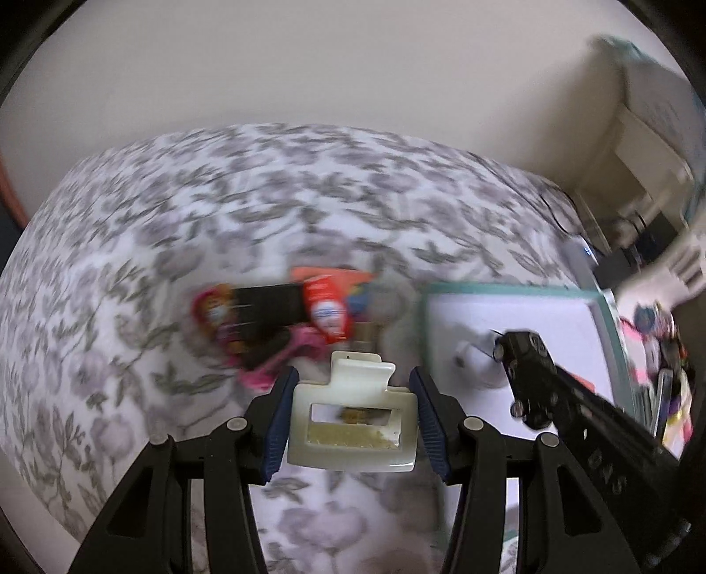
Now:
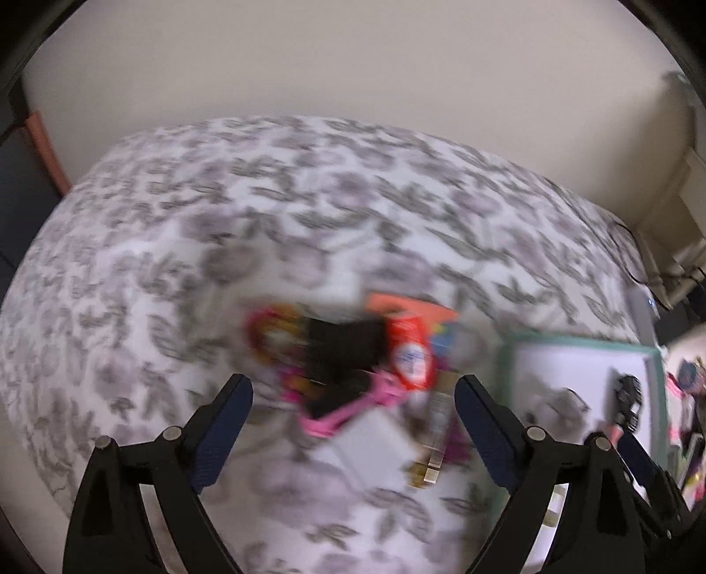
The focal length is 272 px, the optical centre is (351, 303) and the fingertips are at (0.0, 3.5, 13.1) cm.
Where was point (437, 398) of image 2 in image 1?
[355, 346]
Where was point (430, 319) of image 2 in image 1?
[345, 281]
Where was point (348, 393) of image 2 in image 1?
[275, 346]
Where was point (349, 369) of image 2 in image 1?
[273, 326]
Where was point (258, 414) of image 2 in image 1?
[209, 383]
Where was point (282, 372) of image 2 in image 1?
[222, 341]
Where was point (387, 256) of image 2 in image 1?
[309, 237]
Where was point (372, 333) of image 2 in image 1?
[290, 296]
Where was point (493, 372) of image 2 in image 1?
[414, 324]
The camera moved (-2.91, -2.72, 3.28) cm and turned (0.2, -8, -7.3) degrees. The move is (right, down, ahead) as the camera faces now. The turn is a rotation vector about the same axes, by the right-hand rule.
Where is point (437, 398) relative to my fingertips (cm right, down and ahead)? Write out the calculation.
Match in image 1: (355, 346)
Lens distortion: too large to triangulate
Estimated depth ≈ 16.0 cm
Right of the camera ≈ 5.4 cm
Down from the camera ≈ 6.1 cm
From the fingertips = (right, down, depth) - fingertips = (5.4, 6.1, 16.0) - (0.0, 3.5, 13.1) = (5.4, 2.6, 2.9) cm
Between the fingers? no
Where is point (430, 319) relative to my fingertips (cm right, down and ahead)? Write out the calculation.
Match in image 1: (345, 281)
Lens distortion: too large to triangulate
Estimated depth ≈ 19.6 cm
Right of the camera ≈ 5.9 cm
Down from the camera ≈ 1.2 cm
From the fingertips = (right, down, depth) - fingertips = (5.9, 1.2, 19.6) - (0.0, 3.5, 13.1) = (5.9, -2.3, 6.5) cm
Between the fingers? no
